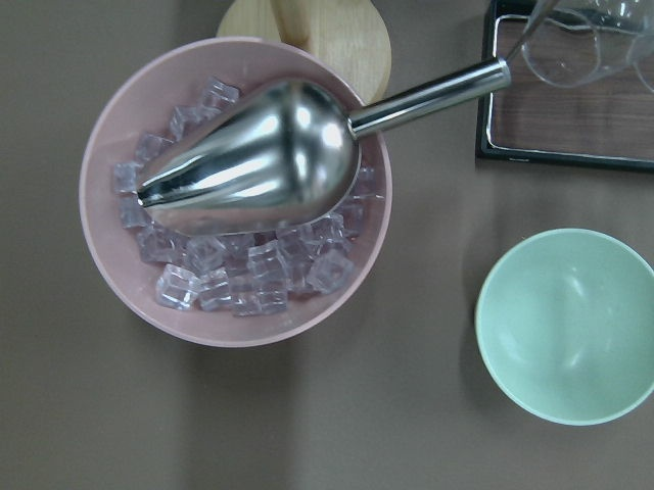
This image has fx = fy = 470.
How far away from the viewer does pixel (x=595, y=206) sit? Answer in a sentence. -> The depth is 0.390 m.
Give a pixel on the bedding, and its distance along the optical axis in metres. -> I can't spot any bedding.
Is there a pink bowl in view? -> yep
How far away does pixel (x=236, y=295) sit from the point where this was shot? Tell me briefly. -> Approximately 0.339 m.
